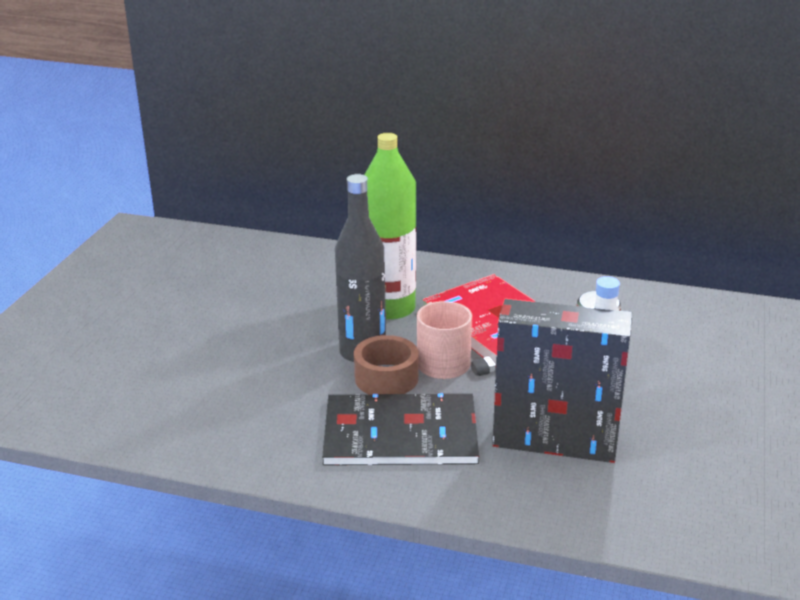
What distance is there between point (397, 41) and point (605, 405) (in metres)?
0.875

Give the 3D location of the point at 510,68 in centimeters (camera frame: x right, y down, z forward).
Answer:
(20.1, -42.1, 194.8)

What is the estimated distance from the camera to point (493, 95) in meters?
1.983

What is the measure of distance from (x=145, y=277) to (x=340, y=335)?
0.451 metres

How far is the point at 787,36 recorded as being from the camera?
1786 millimetres

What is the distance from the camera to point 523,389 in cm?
145.0

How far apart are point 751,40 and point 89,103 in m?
3.648

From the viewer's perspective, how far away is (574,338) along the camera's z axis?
1.391m

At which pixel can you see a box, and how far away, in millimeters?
(560, 379), 1428 millimeters

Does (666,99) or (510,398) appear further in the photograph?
(666,99)

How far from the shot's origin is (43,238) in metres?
3.698

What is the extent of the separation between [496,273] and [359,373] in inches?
16.85

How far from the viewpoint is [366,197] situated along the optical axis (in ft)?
5.191

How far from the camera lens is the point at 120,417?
1579 mm

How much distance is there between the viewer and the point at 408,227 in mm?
1733

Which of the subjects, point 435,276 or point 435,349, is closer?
point 435,349

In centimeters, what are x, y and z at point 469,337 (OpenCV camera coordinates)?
(10.7, 5.8, 164.7)

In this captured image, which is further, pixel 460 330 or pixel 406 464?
pixel 460 330
